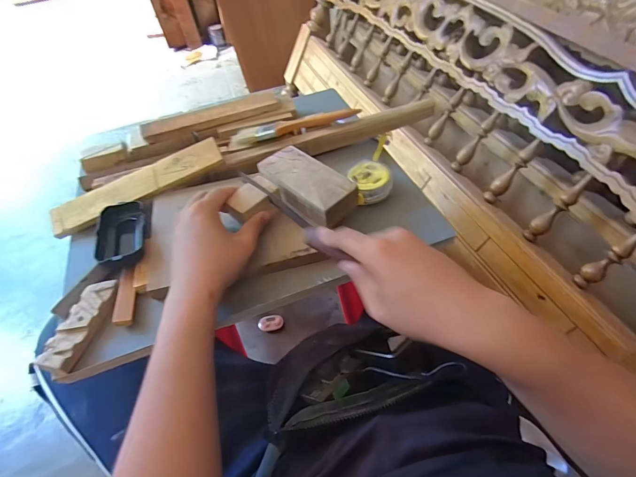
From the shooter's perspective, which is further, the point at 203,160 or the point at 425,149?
the point at 425,149

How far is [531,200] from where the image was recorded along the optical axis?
743mm

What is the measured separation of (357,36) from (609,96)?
0.83 meters

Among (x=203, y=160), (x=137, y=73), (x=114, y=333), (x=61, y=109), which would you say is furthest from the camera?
(x=137, y=73)

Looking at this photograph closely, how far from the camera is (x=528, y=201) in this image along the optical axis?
2.455ft

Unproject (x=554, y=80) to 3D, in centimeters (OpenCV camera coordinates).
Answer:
(40.9, -27.4, 59.0)

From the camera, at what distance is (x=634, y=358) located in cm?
46.9

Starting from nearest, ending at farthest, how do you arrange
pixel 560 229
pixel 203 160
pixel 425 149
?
1. pixel 203 160
2. pixel 560 229
3. pixel 425 149

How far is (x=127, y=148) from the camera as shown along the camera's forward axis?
528 millimetres

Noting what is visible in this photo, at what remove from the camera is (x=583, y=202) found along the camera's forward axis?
615 mm

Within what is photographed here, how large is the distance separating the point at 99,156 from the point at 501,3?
759 millimetres

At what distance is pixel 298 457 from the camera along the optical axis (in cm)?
33.2

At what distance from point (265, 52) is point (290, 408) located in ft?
5.36

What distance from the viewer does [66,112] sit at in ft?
6.42

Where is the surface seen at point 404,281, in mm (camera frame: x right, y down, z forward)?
(66, 33, 261)

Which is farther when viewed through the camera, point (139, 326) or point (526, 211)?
point (526, 211)

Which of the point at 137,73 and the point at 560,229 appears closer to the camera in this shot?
the point at 560,229

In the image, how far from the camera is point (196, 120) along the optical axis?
52.4cm

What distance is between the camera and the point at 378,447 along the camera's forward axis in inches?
11.99

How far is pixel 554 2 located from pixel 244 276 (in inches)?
28.40

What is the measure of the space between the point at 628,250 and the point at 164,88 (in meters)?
2.40

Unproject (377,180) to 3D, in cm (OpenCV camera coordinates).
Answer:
(7.6, -7.5, 43.8)

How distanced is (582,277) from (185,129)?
2.185 feet
